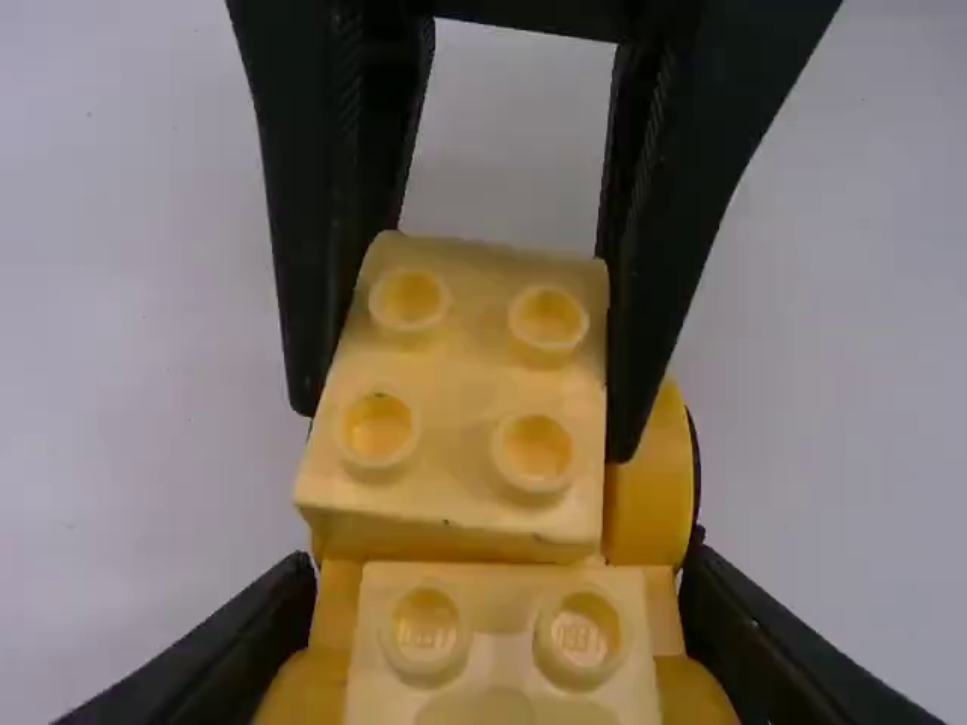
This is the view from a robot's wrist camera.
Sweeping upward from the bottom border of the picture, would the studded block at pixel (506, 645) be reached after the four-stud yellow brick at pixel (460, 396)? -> no
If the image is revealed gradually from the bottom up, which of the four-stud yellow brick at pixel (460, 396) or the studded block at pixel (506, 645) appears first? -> the studded block
